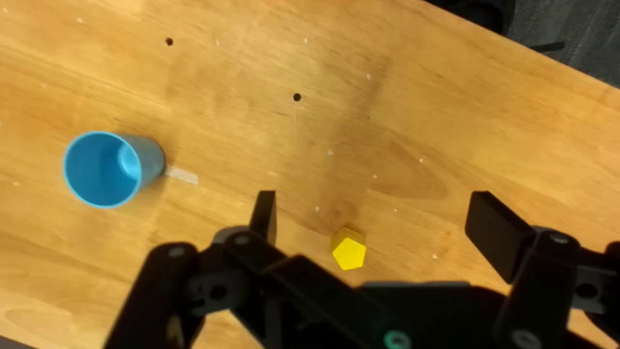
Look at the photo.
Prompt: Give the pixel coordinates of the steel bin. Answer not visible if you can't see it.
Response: not visible

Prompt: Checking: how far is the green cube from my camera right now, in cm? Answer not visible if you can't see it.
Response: not visible

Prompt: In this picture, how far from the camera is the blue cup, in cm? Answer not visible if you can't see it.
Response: Roughly 38.9 centimetres.

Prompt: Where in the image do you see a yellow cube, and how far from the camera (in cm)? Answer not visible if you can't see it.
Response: (349, 253), 41.2 centimetres

